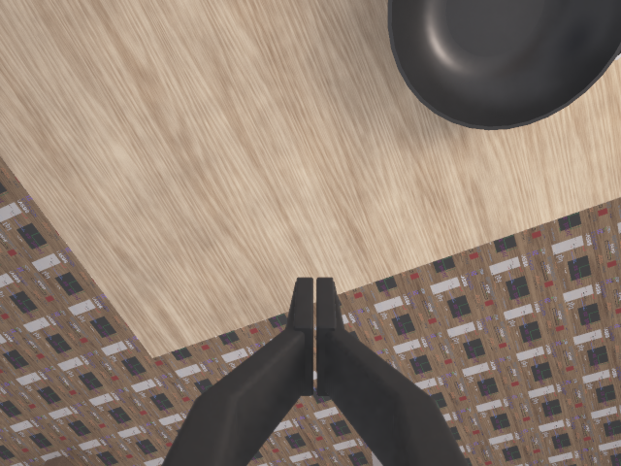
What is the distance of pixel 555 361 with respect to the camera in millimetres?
1617

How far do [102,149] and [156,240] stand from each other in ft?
0.335

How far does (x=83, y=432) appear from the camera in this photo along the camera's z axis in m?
1.843

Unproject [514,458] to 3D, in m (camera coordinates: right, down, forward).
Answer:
(0.808, 0.892, 1.845)

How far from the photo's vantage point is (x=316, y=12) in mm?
377

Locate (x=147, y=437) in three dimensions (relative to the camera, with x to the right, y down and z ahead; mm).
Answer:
(-643, 808, 1845)

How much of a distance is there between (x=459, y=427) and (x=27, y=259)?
163.3 centimetres

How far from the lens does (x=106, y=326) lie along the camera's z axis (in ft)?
5.248

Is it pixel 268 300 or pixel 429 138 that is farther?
pixel 268 300

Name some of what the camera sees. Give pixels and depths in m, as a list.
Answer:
- bowl [502, 55]: 0.384 m

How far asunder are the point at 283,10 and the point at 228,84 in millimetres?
77

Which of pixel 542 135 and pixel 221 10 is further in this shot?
pixel 542 135

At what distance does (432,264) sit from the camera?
1454 millimetres

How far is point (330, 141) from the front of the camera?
424 mm

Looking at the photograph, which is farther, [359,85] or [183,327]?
[183,327]

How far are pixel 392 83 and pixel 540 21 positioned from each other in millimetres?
123

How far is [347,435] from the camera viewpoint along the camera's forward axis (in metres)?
1.810

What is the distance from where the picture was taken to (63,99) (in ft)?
1.357
